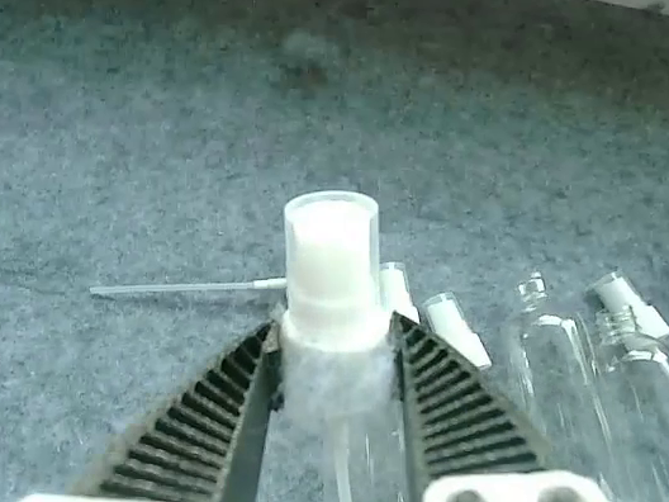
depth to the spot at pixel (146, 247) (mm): 308
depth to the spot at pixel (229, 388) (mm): 110
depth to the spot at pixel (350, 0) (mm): 412
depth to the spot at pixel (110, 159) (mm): 330
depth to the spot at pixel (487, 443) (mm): 91
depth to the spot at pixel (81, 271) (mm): 297
